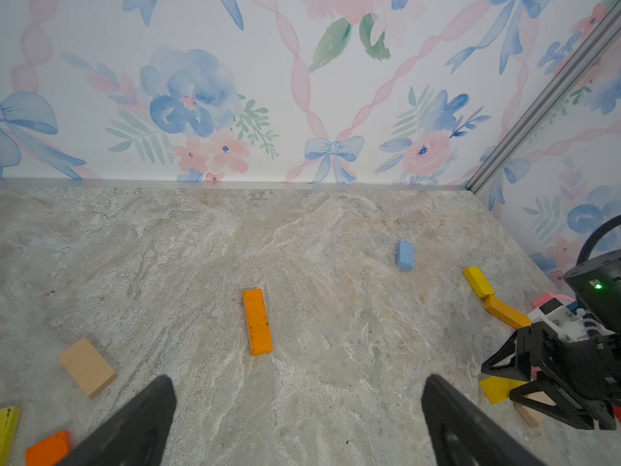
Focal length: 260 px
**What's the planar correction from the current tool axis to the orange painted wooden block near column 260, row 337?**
It's 5.4cm left and 18.2cm down.

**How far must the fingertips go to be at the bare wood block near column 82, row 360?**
Looks like 32.1cm.

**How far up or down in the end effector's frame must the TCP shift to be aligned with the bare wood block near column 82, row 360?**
Move 15.8cm down.

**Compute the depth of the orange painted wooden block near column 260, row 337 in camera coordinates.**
34.9cm.

